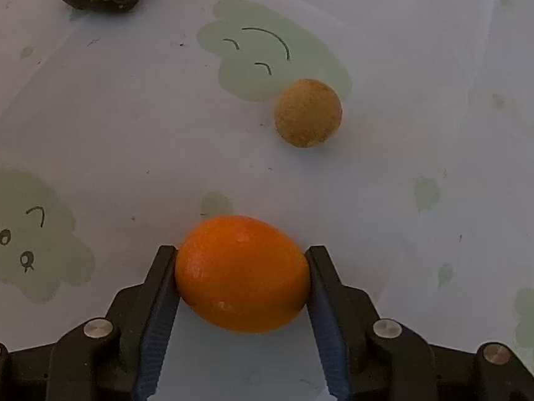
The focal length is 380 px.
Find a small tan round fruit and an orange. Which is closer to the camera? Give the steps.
Small tan round fruit: pixel (309, 109), depth ≈ 12.3 cm
Orange: pixel (241, 271), depth ≈ 9.9 cm
Compare the depths: 9.9 < 12.3
Closer: orange
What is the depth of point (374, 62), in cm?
14.9
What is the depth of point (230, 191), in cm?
13.3
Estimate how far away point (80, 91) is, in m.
0.149
